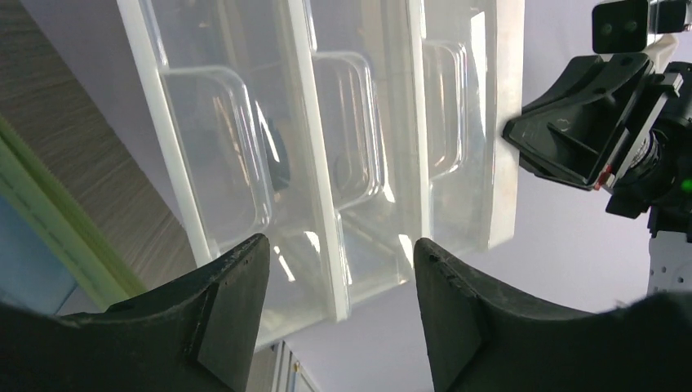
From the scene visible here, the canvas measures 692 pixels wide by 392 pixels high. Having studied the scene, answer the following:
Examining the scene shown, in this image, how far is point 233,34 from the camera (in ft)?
0.550

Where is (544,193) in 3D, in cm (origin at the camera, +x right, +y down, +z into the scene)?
(30.8, -0.8, 54.3)

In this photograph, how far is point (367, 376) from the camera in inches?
27.48

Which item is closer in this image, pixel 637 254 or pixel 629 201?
pixel 629 201

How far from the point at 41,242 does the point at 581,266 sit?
723 mm

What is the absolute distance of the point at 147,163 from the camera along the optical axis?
43.0 centimetres

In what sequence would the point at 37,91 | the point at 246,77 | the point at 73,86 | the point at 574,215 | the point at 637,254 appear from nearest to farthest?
the point at 246,77 → the point at 37,91 → the point at 73,86 → the point at 574,215 → the point at 637,254

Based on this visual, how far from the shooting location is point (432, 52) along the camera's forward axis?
0.679 feet

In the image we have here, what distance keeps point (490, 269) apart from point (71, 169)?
59.1 centimetres

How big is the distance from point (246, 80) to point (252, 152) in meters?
0.035

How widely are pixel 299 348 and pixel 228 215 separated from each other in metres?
0.542

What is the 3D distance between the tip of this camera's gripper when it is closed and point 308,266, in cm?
6.0

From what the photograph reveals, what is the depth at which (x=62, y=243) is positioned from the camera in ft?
0.570

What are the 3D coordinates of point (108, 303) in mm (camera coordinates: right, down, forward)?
(-128, 57, 189)

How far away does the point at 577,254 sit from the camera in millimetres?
600

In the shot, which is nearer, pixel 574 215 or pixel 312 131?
pixel 312 131

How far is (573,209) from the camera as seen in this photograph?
0.559 metres

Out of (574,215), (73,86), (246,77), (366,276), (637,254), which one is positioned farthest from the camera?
(637,254)

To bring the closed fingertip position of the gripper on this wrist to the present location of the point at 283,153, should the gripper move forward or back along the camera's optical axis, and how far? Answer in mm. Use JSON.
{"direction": "forward", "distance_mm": 35}

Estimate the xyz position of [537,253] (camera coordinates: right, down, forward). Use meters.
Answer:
(0.324, 0.093, 0.591)

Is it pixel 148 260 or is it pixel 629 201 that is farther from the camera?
pixel 148 260

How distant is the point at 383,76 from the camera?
7.60 inches

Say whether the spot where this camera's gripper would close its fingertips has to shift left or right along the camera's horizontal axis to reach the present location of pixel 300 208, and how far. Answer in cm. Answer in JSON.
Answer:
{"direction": "left", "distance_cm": 2.2}

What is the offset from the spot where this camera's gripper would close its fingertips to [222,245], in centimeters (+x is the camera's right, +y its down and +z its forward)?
(-6.2, 0.7, 3.6)

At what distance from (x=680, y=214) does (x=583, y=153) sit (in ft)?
0.496

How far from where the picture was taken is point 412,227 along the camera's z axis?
0.219 meters

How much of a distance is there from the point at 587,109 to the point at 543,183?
1.010ft
